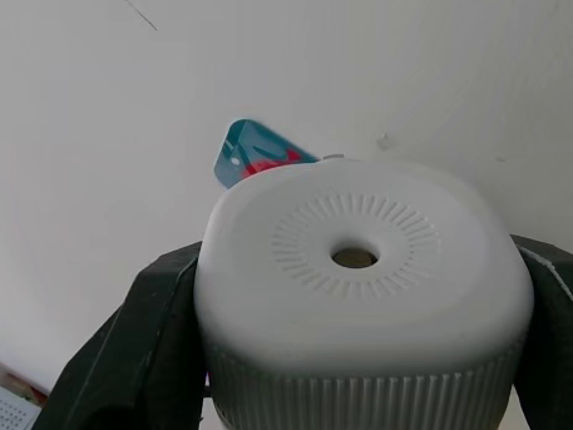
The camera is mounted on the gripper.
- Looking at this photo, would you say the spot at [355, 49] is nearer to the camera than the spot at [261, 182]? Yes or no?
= No.
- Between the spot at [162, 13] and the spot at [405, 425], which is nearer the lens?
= spot at [405, 425]
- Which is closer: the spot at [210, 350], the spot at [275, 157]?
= spot at [210, 350]
